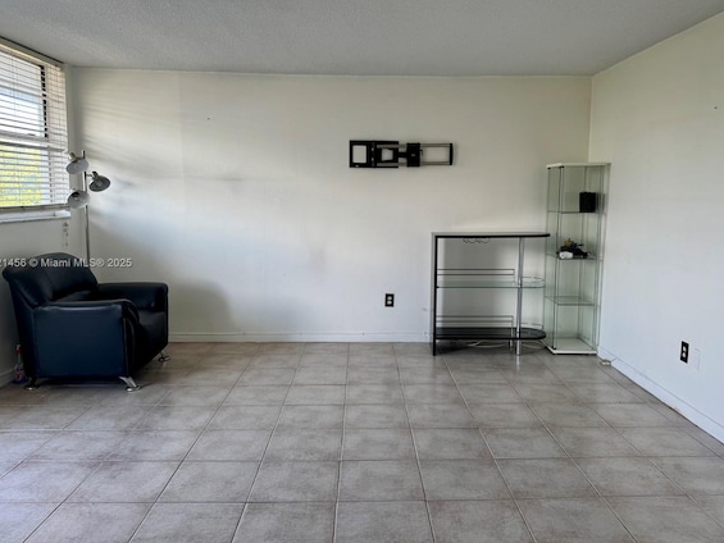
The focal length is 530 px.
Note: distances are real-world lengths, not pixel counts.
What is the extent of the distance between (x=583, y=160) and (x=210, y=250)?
10.9ft

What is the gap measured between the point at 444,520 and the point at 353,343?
2602mm

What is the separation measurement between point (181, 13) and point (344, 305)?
8.49 feet

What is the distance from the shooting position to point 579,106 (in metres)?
4.41

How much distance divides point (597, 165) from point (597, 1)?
5.74ft

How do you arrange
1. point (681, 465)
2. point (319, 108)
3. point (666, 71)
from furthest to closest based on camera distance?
1. point (319, 108)
2. point (666, 71)
3. point (681, 465)

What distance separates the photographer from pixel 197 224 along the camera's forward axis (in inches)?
179

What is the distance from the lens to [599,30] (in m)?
3.10

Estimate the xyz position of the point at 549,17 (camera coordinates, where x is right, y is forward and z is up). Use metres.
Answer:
(1.04, 2.88, 1.42)

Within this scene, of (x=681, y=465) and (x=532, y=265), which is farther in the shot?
(x=532, y=265)

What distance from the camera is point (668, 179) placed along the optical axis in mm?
3258

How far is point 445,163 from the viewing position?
447cm

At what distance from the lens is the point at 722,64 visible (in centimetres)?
276

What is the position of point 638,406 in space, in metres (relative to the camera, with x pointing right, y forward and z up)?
(1.73, 3.26, -0.85)

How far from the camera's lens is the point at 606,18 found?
2.89 m

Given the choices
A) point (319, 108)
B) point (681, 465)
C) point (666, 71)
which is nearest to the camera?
point (681, 465)

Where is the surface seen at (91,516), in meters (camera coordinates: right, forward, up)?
(-1.08, 2.15, -0.98)

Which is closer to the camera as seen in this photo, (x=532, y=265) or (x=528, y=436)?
(x=528, y=436)

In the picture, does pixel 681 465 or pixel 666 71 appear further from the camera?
pixel 666 71

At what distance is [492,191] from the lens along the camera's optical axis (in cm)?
451

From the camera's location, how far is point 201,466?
254 centimetres

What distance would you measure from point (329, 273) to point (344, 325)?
1.60 ft

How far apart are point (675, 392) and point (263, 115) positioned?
3.66 m
